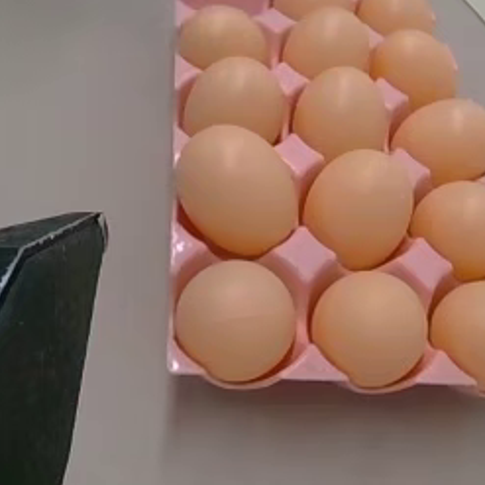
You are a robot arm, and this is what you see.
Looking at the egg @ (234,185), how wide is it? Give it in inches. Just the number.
1.5
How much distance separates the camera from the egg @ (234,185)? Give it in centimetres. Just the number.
26.7
